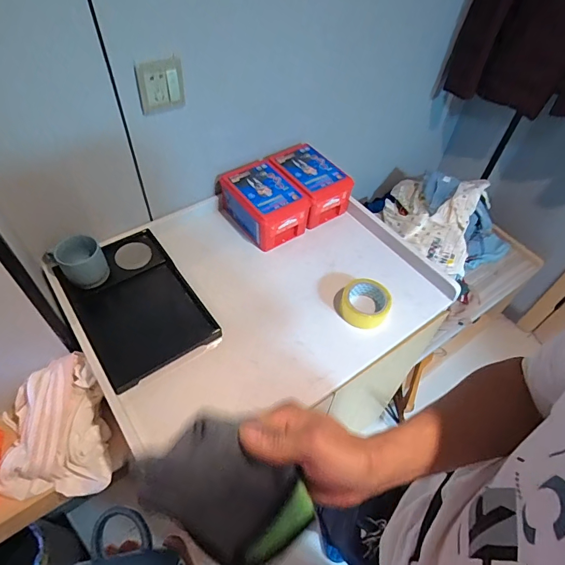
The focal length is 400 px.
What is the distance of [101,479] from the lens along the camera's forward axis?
2.436 feet

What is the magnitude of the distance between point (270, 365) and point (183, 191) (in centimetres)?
48.5

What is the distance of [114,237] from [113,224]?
0.118 feet

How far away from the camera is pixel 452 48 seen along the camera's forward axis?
3.613ft

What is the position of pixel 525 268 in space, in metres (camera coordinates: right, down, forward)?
(0.922, -0.052, 1.508)

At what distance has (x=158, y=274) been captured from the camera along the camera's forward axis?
3.027 ft

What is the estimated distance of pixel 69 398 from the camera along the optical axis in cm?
75.5

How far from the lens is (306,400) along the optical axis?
0.781 m

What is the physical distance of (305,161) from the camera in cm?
104.4

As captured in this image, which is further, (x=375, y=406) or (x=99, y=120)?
(x=375, y=406)

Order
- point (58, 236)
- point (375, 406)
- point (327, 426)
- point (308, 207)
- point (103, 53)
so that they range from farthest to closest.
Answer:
point (375, 406), point (308, 207), point (58, 236), point (103, 53), point (327, 426)

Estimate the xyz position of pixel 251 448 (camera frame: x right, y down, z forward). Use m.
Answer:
(-0.024, 0.128, 0.305)

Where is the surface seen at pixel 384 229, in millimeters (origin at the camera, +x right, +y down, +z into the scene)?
(257, -133, 1003)

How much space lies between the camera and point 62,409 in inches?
29.46

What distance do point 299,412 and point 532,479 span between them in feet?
0.557

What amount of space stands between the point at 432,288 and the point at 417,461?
662mm

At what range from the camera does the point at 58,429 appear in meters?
0.735

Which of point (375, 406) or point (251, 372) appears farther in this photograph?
point (375, 406)

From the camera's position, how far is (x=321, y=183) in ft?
3.201

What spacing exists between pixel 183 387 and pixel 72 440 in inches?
8.79

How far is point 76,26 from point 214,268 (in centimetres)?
48.8

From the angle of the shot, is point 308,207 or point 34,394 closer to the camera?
point 34,394

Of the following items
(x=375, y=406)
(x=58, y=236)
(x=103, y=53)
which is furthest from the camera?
(x=375, y=406)
